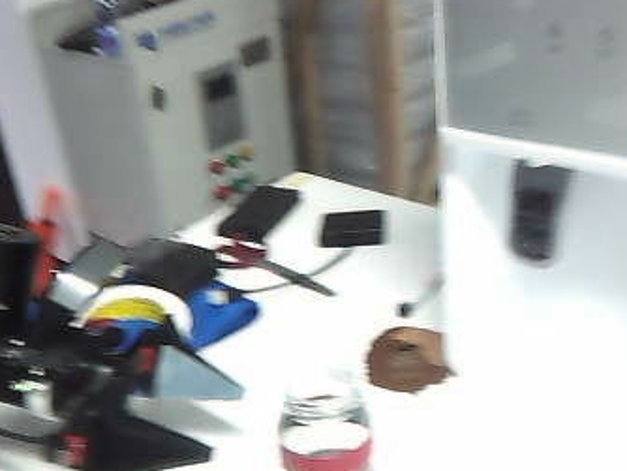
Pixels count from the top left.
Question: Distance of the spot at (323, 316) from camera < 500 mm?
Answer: no

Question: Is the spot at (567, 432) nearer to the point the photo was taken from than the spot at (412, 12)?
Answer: yes

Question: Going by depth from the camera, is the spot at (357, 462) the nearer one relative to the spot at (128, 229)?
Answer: yes

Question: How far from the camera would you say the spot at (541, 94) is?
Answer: 533 mm

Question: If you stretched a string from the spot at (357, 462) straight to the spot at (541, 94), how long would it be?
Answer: 248 mm

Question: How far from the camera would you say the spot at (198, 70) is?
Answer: 2140 mm

